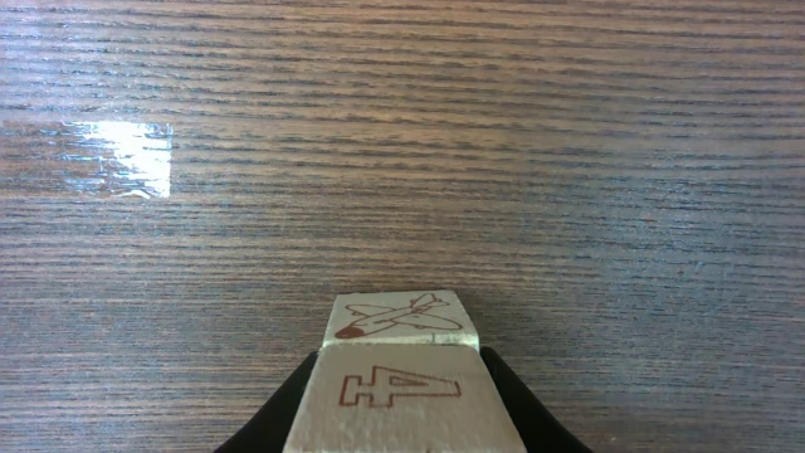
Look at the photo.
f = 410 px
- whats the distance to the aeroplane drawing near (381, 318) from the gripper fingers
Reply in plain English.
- Straight-line range from the fingertips to the aeroplane drawing near (381, 318): 1.4 cm.
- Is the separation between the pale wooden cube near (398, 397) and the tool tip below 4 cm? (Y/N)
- Y
